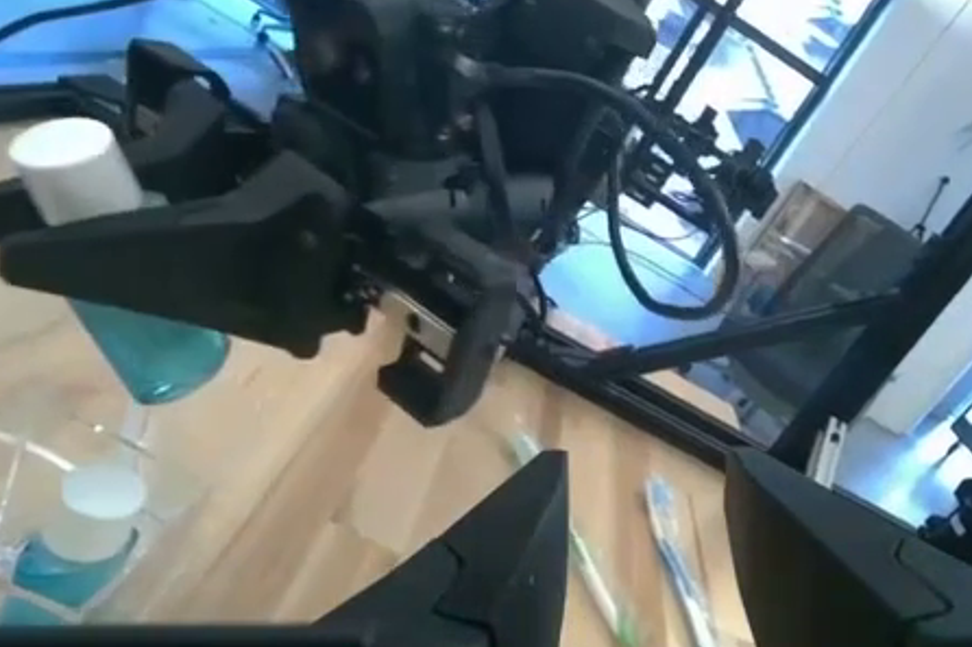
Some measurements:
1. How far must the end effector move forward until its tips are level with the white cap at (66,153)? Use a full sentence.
The remaining forward travel before the fingers are even with the white cap at (66,153) is 80 millimetres.
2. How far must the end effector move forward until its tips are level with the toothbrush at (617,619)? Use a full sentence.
The remaining forward travel before the fingers are even with the toothbrush at (617,619) is 257 millimetres.
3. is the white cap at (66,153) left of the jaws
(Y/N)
Y
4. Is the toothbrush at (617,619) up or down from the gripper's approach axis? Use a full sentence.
For pointing at the toothbrush at (617,619), the required vertical shift in gripper coordinates is down.
